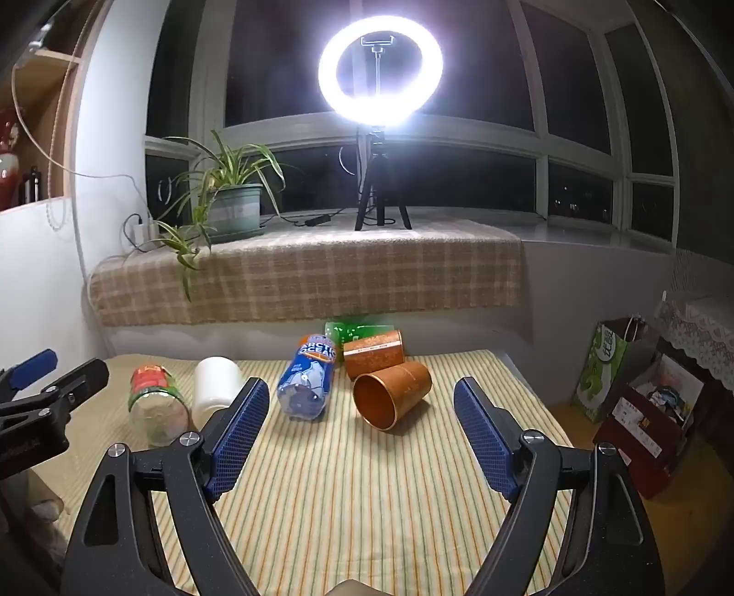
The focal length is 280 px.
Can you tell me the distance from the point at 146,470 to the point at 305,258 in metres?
0.407

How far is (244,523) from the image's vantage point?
0.191 meters

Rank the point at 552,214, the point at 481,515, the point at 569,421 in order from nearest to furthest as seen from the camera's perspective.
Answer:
the point at 481,515
the point at 569,421
the point at 552,214

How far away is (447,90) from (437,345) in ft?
3.880

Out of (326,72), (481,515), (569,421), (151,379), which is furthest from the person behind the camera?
(569,421)

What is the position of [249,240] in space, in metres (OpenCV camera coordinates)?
(-0.216, -0.123, 0.506)

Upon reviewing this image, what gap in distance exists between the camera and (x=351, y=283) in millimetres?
458

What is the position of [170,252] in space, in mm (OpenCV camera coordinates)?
(-403, -111, 492)

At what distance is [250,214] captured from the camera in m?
0.555

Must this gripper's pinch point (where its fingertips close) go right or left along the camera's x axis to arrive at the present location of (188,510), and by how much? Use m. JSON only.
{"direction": "left", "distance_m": 0.041}

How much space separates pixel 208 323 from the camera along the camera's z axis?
481 millimetres

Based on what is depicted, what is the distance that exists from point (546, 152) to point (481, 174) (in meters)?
0.412

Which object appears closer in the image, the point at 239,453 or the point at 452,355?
the point at 239,453

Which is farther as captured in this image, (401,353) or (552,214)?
(552,214)

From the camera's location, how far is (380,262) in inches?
17.64

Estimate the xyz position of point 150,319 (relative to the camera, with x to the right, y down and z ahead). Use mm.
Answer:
(-440, 31, 468)

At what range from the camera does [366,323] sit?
1.562ft

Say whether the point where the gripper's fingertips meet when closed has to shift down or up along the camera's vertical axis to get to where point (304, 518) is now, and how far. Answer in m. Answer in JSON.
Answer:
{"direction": "down", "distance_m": 0.163}

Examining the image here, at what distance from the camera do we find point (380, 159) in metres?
0.491

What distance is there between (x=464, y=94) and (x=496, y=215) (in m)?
0.611

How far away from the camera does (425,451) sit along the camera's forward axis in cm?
28.1

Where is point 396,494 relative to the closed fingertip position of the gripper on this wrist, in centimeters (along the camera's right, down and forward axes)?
(3.3, 15.0, 10.2)

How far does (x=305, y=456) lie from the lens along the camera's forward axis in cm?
28.0

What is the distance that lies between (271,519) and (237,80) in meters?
1.487

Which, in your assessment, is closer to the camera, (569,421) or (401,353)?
(401,353)

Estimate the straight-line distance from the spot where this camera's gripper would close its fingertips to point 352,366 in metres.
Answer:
0.269

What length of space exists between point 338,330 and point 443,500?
29.8 cm
